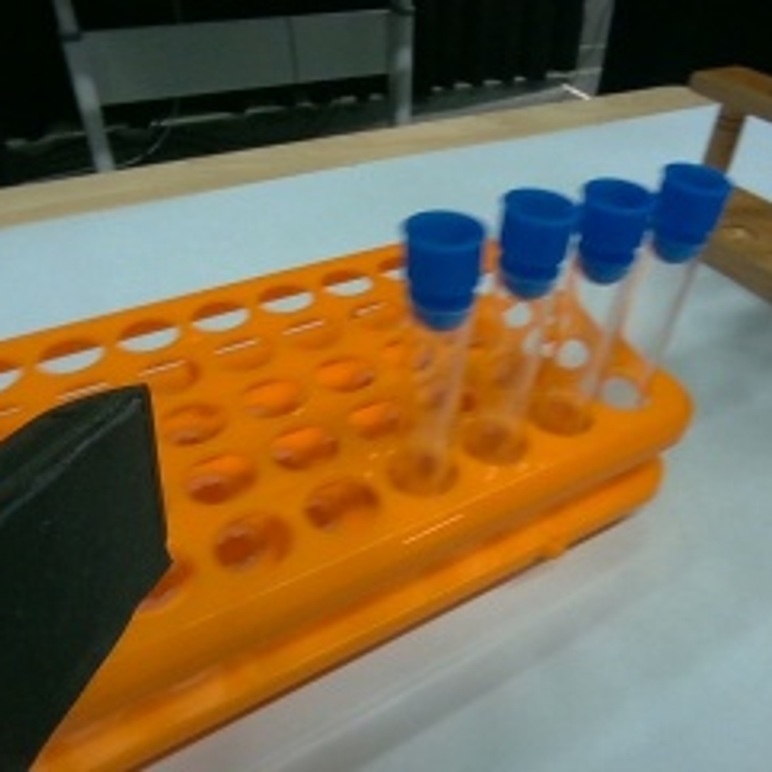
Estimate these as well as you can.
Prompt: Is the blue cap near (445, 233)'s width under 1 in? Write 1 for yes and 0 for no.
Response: 1

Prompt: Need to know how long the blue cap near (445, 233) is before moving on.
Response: 0.9 in or so.

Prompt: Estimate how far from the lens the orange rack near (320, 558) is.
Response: 6.1 in or so.

